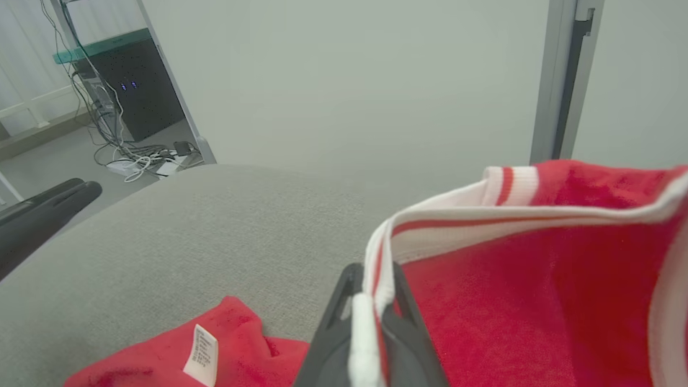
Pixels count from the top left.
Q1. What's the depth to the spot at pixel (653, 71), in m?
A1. Roughly 0.49 meters from the viewpoint.

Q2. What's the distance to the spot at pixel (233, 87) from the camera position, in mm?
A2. It's roughly 1020 millimeters from the lens.

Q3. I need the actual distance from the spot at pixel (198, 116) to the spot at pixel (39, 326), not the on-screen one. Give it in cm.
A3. Somewhere around 93 centimeters.

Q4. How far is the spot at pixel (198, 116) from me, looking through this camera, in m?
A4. Close to 1.18 meters.

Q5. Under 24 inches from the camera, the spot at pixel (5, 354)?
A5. yes

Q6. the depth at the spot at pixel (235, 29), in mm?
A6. 904 millimeters from the camera.

